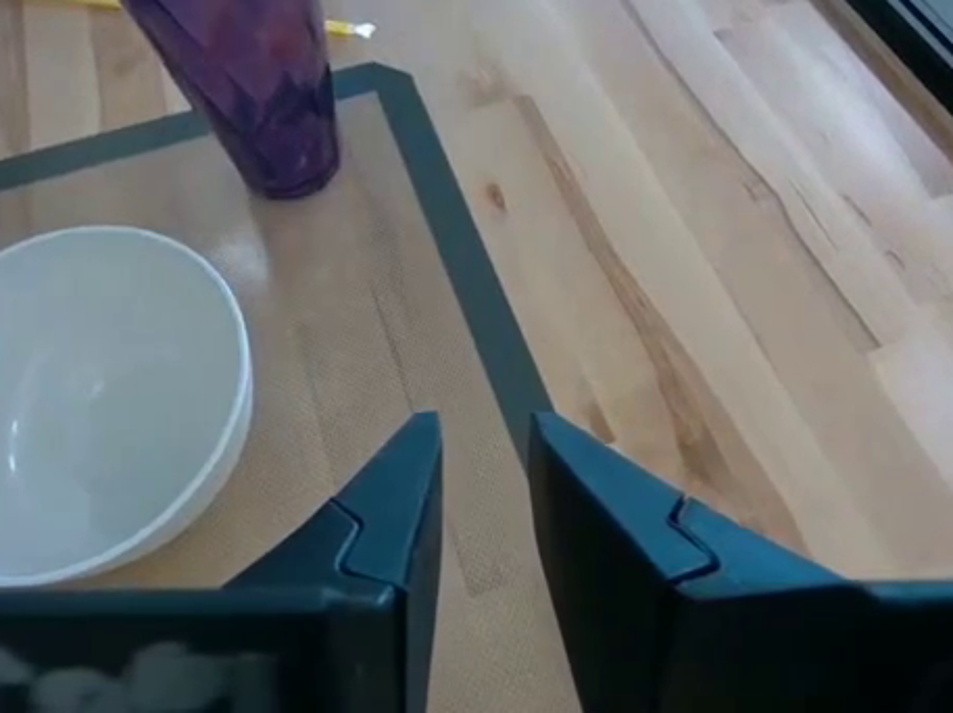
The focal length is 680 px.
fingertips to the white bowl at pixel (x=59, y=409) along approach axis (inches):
7.5
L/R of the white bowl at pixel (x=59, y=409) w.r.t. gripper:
left
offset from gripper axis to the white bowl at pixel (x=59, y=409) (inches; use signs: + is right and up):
(-7.4, -3.5)
